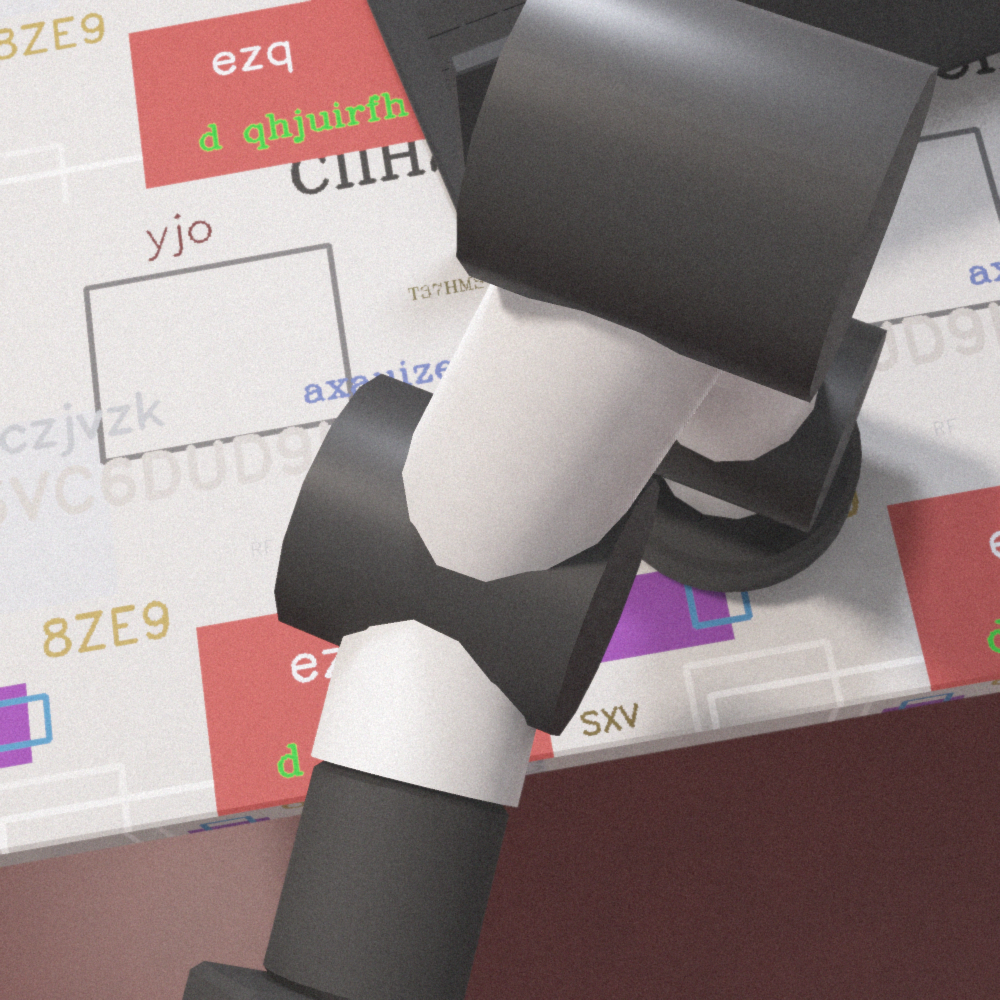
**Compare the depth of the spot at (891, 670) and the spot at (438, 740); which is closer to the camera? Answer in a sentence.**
Between the spot at (891, 670) and the spot at (438, 740), the one closer to the camera is the spot at (438, 740).

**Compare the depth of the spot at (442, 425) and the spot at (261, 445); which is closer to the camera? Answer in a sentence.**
Between the spot at (442, 425) and the spot at (261, 445), the one closer to the camera is the spot at (442, 425).

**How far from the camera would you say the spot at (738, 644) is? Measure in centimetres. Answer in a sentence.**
The camera is separated from the spot at (738, 644) by 81.4 cm.

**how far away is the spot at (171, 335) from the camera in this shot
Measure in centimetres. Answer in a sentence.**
The spot at (171, 335) appears at a camera distance of 87.9 cm.

